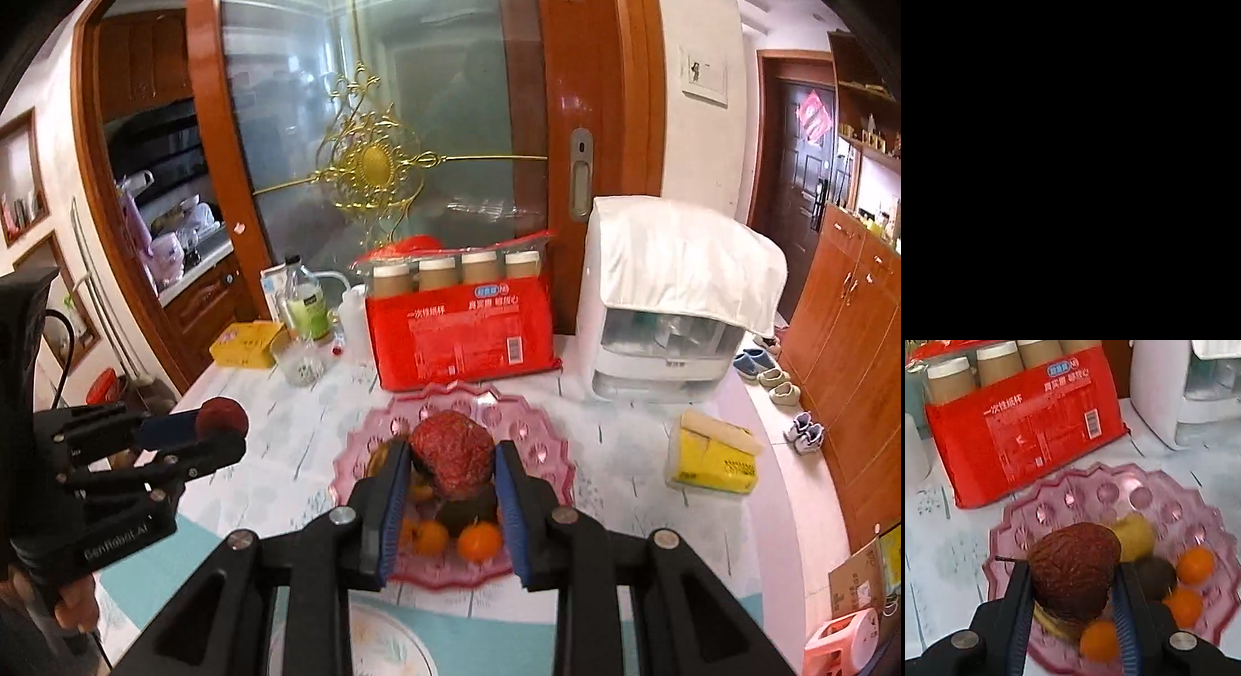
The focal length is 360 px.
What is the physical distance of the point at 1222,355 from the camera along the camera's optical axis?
0.397 m

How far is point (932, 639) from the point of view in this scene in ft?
1.225

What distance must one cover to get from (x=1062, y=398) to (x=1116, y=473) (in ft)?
0.419

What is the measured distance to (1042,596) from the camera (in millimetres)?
113

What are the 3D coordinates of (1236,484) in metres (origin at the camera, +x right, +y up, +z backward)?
(0.260, 0.034, -0.525)

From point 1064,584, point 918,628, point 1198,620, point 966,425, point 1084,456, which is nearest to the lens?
point 1064,584

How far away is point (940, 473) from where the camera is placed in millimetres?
543

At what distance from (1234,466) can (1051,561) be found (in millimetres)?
527

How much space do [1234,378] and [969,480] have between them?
16.43 inches

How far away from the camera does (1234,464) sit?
1.812ft

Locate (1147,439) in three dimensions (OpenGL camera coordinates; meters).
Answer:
(0.126, 0.116, -0.589)

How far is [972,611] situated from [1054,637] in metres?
0.114

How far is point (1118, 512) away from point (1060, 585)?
1.174 ft

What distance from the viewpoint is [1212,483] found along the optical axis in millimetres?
525

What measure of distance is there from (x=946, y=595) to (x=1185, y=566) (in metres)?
0.282

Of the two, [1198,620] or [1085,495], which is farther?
[1085,495]

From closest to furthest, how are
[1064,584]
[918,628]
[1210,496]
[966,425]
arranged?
[1064,584] → [918,628] → [966,425] → [1210,496]

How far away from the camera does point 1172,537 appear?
0.434 metres

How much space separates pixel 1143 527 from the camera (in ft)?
1.308

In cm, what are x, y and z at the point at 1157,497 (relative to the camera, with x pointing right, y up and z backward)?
(10.8, 1.2, -44.7)

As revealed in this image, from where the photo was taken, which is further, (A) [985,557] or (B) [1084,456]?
(B) [1084,456]

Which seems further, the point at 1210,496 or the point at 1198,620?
the point at 1210,496

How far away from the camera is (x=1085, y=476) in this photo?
45.3 cm
